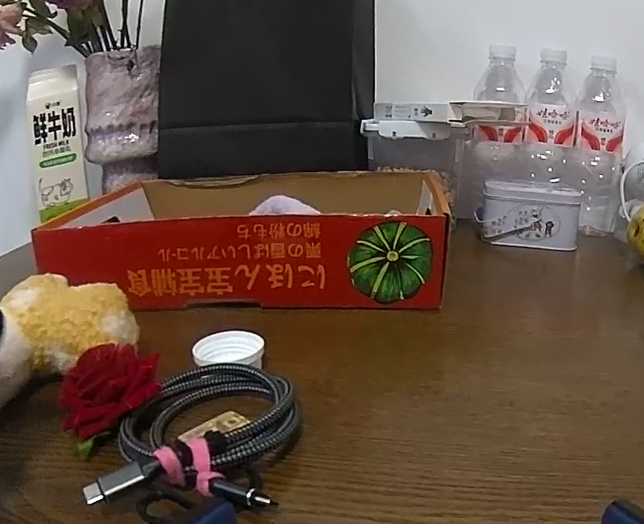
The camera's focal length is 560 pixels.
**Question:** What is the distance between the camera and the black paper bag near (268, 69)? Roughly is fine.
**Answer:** 620 mm

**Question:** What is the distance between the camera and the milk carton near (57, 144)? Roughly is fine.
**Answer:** 671 mm

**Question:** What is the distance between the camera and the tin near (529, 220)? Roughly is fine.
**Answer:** 555 mm

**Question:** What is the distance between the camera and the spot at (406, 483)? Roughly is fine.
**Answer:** 214 mm

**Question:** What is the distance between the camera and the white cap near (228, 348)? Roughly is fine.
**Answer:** 311 mm

